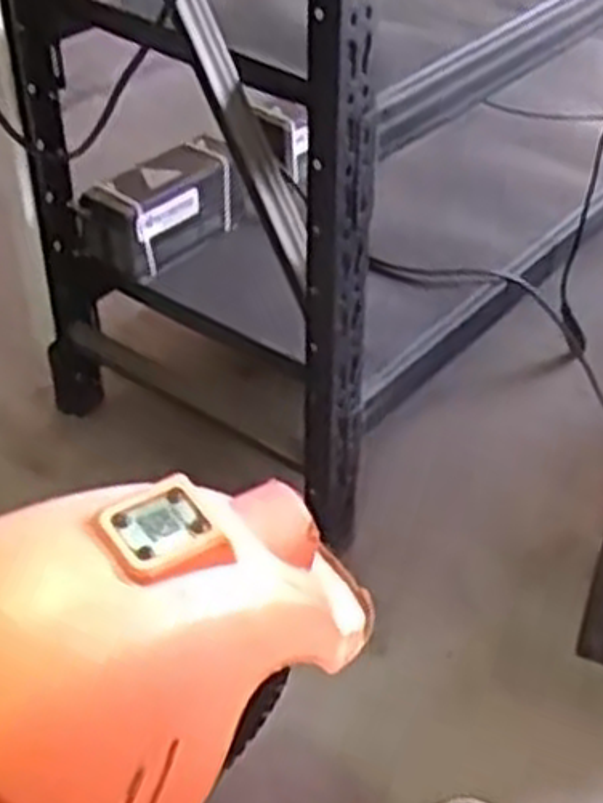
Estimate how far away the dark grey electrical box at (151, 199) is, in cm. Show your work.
Edges: (84, 250), (237, 175)
Actual size ≈ 18.7 cm
Size in the image = √((237 − 84)² + (250 − 175)²) = 170 px
Focal length ≈ 1140 px
Distance from the camera = focal length × actual size ÷ size in the image = 1140 × 18.7 ÷ 170 = 125.4 cm
